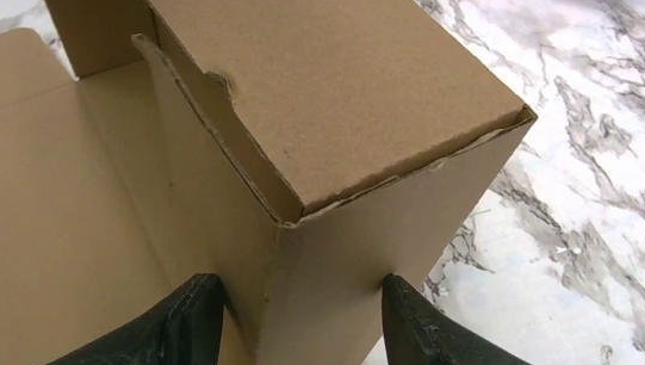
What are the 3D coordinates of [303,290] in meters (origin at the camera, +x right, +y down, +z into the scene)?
(-0.004, 0.024, 0.113)

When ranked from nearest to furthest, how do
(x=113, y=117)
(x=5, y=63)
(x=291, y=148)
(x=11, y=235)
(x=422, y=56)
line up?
(x=291, y=148) → (x=422, y=56) → (x=11, y=235) → (x=113, y=117) → (x=5, y=63)

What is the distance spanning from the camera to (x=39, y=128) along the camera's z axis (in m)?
0.33

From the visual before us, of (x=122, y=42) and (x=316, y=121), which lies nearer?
(x=316, y=121)

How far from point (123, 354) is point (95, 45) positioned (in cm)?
28.7

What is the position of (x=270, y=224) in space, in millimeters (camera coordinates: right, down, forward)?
(-9, 7, 90)

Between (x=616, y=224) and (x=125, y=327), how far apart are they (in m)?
0.29

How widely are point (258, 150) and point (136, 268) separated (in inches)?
8.25

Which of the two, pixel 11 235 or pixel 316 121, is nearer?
pixel 316 121

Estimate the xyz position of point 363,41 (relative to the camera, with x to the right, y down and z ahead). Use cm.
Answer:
(0.9, -3.1, 11.5)

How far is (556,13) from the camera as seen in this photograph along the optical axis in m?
0.41

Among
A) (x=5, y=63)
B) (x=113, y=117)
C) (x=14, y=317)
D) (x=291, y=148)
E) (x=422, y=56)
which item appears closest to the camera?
(x=291, y=148)

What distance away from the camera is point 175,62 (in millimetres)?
117

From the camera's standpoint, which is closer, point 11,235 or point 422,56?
point 422,56

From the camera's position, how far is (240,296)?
127mm

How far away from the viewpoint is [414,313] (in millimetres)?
107

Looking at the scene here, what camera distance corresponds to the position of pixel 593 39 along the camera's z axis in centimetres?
39.0

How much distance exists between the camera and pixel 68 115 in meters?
0.34

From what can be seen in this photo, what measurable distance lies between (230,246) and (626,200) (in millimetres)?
281

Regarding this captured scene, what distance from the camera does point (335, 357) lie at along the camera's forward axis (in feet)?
0.60

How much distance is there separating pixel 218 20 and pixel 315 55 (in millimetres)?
23

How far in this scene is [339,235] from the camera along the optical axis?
10.0 centimetres

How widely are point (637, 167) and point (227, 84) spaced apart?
31.2 centimetres
